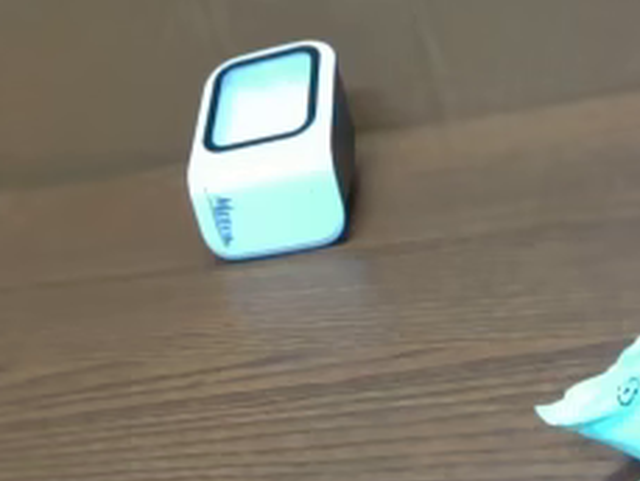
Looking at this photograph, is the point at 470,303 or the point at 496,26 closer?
the point at 470,303

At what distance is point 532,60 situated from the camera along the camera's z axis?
61.7 cm

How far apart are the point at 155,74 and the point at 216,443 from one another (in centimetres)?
37.7

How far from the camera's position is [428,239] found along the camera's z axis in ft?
1.684

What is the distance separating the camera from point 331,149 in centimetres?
52.4

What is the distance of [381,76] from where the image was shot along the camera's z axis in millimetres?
654

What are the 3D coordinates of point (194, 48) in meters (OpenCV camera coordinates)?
(-0.097, -0.146, 0.681)

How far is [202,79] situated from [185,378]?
30.5cm

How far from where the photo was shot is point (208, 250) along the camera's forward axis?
1.897ft

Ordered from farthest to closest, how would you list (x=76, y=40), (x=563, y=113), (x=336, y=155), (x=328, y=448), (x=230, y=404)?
(x=76, y=40) > (x=563, y=113) > (x=336, y=155) > (x=230, y=404) > (x=328, y=448)

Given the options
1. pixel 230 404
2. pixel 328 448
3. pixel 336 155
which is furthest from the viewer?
pixel 336 155

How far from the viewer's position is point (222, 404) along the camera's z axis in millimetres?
435

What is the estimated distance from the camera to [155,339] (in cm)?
50.2

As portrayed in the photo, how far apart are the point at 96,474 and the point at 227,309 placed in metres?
0.129

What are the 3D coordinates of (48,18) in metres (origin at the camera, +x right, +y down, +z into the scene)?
(-0.218, -0.179, 0.702)

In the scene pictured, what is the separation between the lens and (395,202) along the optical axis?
0.564m

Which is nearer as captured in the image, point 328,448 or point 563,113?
point 328,448

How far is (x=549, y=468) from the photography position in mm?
348

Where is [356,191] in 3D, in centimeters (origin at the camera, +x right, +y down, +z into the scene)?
(2.2, -3.2, 59.1)

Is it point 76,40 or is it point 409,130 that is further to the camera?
point 76,40

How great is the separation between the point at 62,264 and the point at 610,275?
0.364m

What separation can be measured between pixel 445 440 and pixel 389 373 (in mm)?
54

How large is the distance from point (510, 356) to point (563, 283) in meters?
0.057
